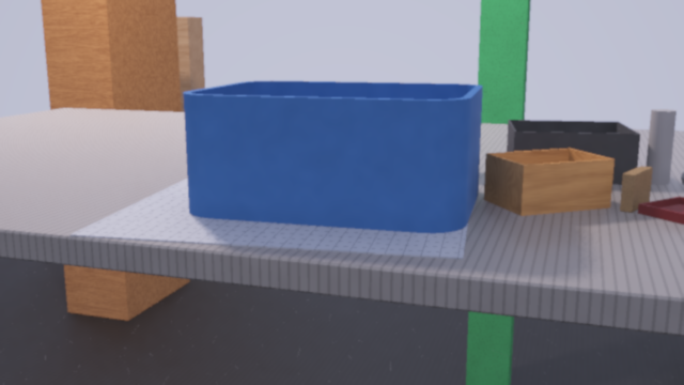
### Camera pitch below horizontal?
13 deg

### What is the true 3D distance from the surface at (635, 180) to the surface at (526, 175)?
0.12 m

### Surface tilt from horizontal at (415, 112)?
90 deg

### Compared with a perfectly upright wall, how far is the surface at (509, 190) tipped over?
0 deg

